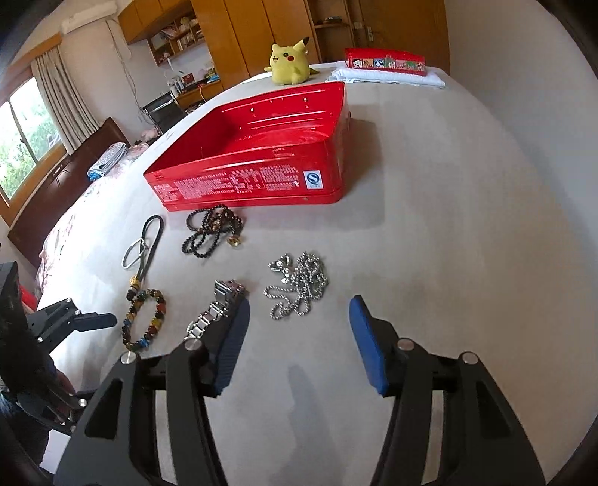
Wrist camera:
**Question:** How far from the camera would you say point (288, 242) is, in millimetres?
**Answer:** 201

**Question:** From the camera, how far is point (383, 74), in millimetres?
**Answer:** 482

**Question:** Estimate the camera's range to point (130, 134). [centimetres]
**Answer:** 204.5

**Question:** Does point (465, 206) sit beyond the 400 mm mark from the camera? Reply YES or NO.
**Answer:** NO

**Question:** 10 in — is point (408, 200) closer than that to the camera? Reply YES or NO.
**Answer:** YES

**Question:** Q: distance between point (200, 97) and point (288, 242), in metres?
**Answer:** 2.818

